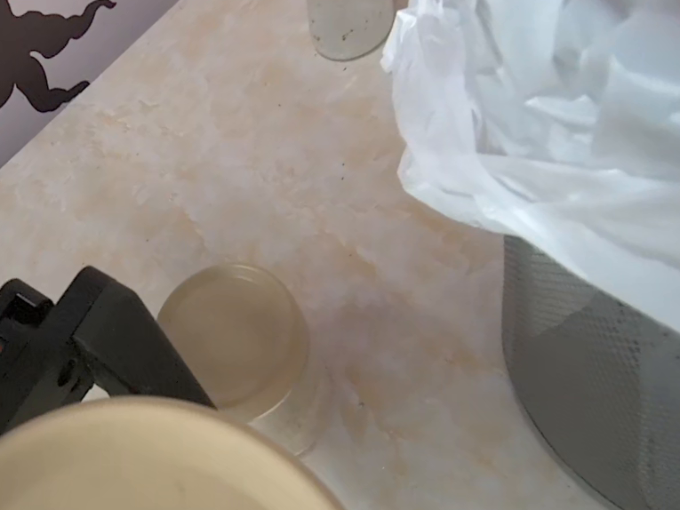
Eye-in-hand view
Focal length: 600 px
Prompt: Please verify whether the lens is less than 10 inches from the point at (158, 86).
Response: No

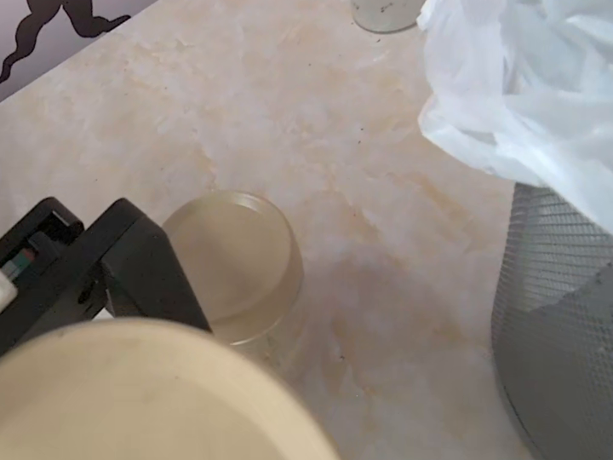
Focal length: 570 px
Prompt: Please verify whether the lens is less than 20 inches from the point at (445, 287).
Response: Yes

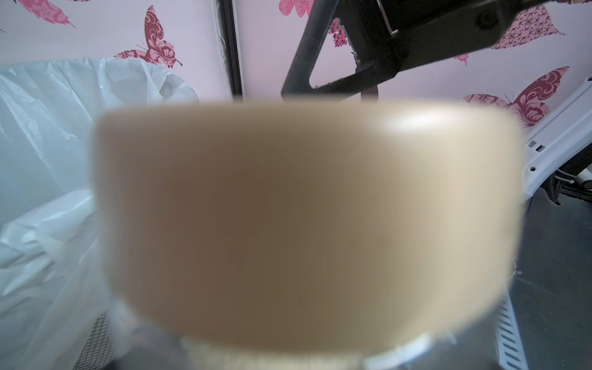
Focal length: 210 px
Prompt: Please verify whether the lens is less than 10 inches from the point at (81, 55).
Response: No

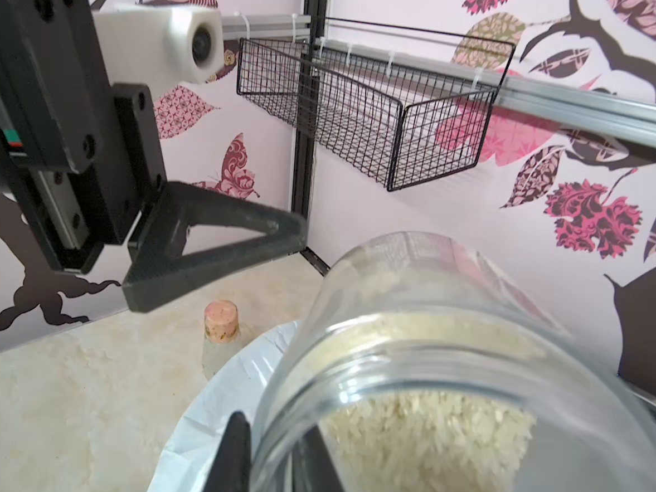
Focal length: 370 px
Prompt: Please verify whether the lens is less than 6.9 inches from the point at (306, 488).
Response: Yes

